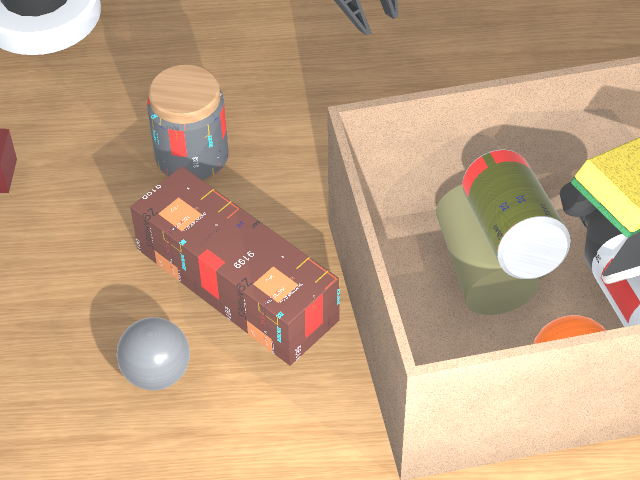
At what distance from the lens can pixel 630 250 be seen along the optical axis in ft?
4.242

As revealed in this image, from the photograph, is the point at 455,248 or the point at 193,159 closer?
the point at 455,248

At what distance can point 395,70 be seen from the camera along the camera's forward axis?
158.3 centimetres

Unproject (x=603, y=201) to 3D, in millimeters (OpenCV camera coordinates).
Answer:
(244, -33, 1237)

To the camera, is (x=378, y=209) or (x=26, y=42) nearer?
(x=378, y=209)

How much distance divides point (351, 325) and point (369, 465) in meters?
0.152

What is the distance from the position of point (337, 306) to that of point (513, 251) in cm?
19.3

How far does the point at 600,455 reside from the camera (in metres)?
1.282

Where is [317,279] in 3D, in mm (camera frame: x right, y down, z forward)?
(-2, 36, 1321)

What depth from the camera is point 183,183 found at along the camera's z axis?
139.4 cm

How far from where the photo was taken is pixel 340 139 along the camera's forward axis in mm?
1292

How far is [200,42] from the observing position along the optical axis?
1613 mm

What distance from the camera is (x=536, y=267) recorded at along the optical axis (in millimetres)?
1260

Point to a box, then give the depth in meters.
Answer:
(237, 264), 1.332 meters

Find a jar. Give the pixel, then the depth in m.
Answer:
[188,121], 1.412 m

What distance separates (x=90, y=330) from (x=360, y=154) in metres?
0.308

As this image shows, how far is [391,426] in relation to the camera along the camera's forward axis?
1.265 meters

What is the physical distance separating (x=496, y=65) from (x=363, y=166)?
0.285m
